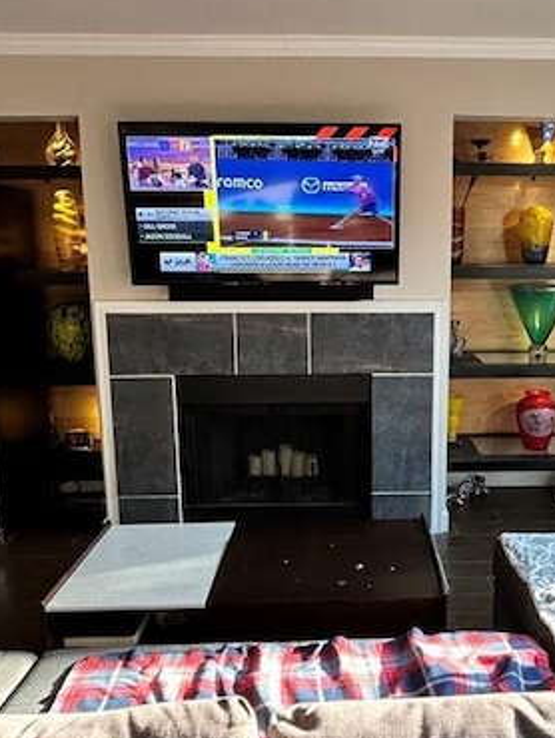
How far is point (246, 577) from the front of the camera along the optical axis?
8.15ft

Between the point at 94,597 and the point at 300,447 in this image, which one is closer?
the point at 94,597

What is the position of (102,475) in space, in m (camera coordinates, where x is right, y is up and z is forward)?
(-0.94, -0.60, 4.18)

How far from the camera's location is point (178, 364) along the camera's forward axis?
3628 millimetres

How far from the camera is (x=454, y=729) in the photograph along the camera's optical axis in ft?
3.49

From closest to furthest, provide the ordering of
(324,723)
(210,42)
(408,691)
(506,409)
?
1. (324,723)
2. (408,691)
3. (210,42)
4. (506,409)

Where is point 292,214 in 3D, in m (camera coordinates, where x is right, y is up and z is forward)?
(0.09, 0.75, 3.44)

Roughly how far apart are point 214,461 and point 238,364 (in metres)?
0.59

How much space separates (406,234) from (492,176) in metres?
0.73

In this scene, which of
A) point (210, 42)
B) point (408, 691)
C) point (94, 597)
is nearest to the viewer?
point (408, 691)

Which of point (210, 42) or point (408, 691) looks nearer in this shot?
point (408, 691)

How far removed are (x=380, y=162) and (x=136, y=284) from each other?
1334mm

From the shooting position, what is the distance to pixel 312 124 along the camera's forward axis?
332cm

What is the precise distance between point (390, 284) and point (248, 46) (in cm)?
131

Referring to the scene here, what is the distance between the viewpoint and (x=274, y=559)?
2601mm

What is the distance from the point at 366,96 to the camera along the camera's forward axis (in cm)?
343

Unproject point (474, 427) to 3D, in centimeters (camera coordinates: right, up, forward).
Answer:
(120, -35, 416)

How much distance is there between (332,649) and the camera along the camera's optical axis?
77.1 inches

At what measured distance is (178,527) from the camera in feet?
9.64

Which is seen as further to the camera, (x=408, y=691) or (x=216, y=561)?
(x=216, y=561)

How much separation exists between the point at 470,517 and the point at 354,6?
258 centimetres

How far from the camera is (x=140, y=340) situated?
143 inches

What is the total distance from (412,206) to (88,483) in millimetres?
2395
